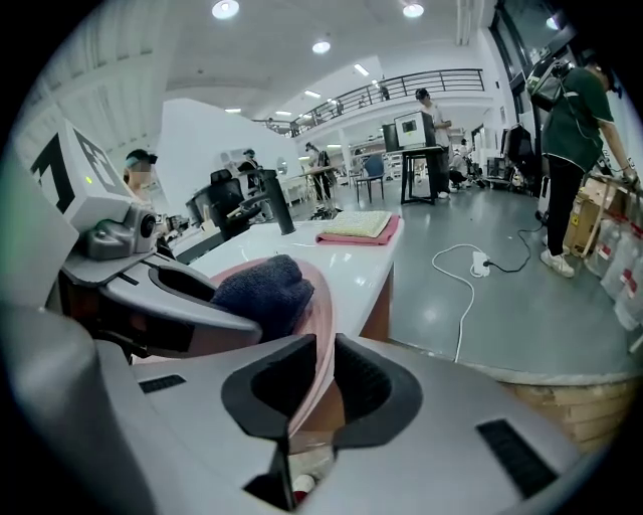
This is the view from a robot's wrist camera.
Prompt: Point to any cloth.
Response: (264,286)

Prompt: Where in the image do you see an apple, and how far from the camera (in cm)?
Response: Apple not visible.

